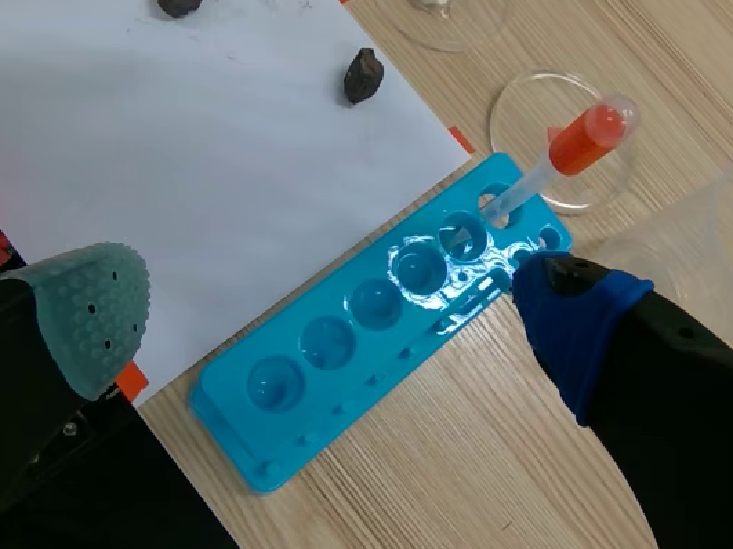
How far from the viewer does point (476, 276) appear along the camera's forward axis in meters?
0.231

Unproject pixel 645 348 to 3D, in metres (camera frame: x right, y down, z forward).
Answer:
(0.044, 0.012, 0.085)

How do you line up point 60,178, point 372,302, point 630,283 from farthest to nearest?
point 60,178 → point 372,302 → point 630,283

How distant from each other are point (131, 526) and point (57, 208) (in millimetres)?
149

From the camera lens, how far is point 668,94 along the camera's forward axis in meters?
0.350

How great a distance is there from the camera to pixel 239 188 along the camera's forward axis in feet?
0.893

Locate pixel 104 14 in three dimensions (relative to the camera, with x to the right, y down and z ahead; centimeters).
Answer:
(-13.6, -13.5, 27.7)

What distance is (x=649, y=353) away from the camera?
0.084 metres

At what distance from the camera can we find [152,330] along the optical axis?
0.249 metres

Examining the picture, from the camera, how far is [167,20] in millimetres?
284

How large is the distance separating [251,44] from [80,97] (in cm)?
9.1

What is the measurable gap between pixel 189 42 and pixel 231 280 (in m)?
0.131

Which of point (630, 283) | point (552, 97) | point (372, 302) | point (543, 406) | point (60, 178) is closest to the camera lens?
point (630, 283)

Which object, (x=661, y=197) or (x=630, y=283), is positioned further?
(x=661, y=197)

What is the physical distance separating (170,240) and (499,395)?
0.180 meters

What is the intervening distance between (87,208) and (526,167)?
0.234 meters

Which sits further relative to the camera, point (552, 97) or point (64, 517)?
point (552, 97)

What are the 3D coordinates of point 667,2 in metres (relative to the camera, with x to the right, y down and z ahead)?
(0.216, -0.196, 0.371)

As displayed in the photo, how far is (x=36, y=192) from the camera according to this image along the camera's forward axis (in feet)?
0.825

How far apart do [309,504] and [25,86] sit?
0.240 m

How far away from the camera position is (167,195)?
0.264m

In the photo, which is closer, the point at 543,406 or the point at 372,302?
the point at 372,302

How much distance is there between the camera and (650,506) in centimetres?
8.5
